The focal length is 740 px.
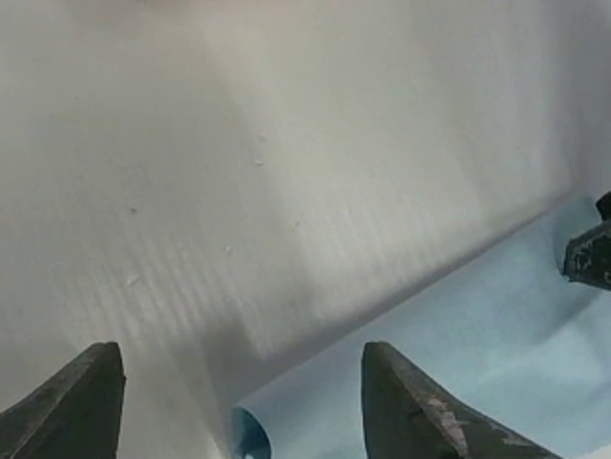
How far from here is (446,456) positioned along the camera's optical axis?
8.7cm

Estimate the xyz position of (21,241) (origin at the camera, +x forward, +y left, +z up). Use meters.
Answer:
(0.154, 0.061, -0.003)

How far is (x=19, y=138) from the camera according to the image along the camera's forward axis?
0.157m

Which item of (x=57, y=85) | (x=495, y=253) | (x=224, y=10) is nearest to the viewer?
(x=57, y=85)

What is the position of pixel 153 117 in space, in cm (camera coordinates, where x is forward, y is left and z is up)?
(17.2, 3.6, 2.6)

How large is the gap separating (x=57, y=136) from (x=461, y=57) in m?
0.118

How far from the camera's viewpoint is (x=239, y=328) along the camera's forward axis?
0.176 meters

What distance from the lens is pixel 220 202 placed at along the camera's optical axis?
177mm

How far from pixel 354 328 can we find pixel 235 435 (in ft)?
0.137

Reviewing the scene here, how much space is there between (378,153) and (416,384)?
9.6 centimetres

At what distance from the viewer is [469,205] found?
213mm

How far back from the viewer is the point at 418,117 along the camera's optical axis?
0.208 m

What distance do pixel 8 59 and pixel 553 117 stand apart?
0.159 metres

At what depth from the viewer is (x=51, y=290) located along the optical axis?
0.513 ft

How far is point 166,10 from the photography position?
0.176 m

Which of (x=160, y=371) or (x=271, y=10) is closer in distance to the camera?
(x=160, y=371)

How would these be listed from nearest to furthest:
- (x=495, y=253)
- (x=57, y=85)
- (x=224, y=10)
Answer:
(x=57, y=85) → (x=224, y=10) → (x=495, y=253)

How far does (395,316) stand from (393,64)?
69 millimetres

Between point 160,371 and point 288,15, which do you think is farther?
point 288,15

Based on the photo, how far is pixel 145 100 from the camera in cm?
17.1

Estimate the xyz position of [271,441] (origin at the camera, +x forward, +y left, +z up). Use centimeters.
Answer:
(17.2, 0.8, -5.0)

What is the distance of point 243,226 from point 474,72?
8.7 centimetres

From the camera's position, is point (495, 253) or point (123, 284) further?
point (495, 253)
